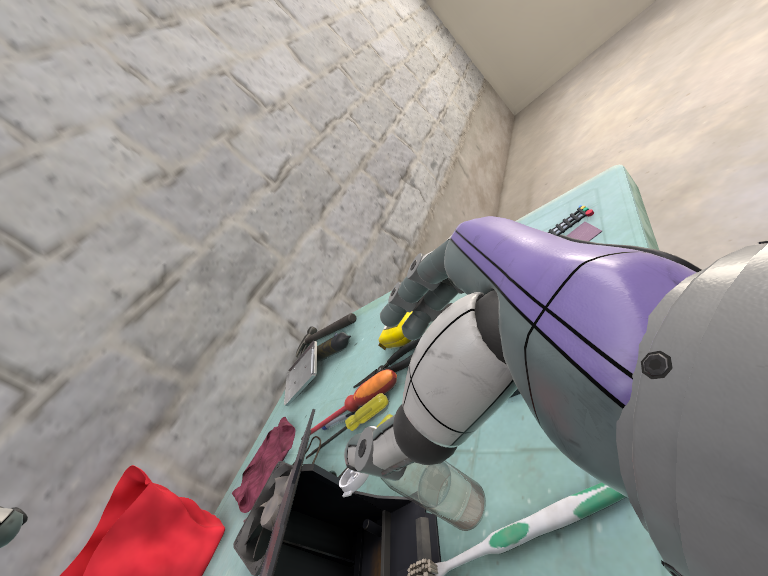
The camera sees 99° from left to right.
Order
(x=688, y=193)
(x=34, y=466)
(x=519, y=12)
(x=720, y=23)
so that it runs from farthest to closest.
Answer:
(x=519, y=12), (x=720, y=23), (x=688, y=193), (x=34, y=466)

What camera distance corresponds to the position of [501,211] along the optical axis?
2.276 m

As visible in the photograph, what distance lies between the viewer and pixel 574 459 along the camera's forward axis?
6.3 cm

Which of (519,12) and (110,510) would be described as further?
(519,12)

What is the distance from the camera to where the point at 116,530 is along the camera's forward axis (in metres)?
0.542

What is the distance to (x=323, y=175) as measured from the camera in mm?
1380

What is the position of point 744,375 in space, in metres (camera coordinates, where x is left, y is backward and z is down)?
(-0.038, -0.035, 0.009)

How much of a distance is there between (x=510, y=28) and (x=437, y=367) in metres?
3.938

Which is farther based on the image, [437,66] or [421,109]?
[437,66]

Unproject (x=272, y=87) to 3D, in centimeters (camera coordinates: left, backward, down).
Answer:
(46.8, -138.6, -84.2)

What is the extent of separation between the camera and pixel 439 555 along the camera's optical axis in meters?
0.274

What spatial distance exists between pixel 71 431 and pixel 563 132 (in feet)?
9.481

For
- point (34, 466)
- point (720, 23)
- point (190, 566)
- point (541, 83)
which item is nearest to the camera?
point (190, 566)

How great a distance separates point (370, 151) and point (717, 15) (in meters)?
2.081

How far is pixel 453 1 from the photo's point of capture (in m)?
3.004

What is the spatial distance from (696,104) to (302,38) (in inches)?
73.63

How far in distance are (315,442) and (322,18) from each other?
85.79 inches

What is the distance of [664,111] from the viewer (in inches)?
64.14

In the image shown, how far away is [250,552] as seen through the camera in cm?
45.6

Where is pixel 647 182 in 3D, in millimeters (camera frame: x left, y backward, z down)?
(-1123, -1406, -450)

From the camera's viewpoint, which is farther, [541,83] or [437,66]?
[541,83]

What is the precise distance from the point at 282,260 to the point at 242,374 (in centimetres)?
39.3

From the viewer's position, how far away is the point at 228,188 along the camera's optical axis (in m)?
1.081
